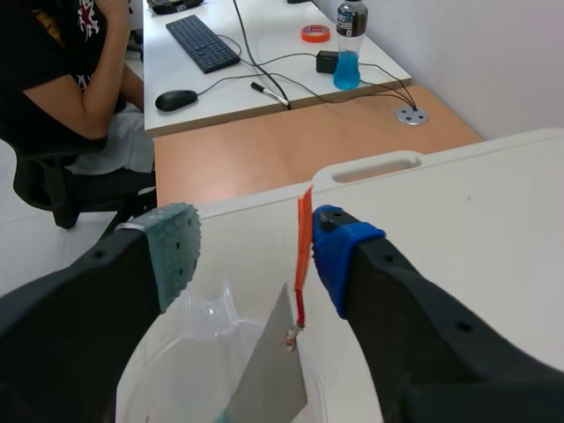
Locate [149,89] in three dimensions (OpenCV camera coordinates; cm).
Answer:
(-37.3, -32.5, 92.8)

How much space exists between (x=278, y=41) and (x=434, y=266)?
985 mm

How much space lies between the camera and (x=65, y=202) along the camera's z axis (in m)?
1.024

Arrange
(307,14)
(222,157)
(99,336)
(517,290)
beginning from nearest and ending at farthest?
(99,336) → (517,290) → (222,157) → (307,14)

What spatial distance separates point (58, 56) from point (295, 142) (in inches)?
22.57

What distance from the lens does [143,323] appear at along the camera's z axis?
3.32 inches

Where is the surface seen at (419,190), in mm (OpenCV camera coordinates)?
(136, -19, 356)

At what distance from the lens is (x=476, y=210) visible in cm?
33.7

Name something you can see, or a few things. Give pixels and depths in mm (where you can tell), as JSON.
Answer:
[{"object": "keyboard", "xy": [201, 41], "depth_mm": 1072}, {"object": "seated person", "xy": [71, 79], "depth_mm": 795}, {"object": "orange handle", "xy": [304, 233]}]

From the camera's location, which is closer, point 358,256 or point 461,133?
point 358,256

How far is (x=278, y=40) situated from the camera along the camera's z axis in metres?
1.081

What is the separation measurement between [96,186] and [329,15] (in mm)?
1023

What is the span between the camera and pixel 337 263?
0.300 ft

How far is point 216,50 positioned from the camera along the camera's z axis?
1024 millimetres

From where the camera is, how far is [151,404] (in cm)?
24.0

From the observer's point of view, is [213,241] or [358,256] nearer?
[358,256]

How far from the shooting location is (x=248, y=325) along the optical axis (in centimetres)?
27.4

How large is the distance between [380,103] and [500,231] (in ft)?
1.976
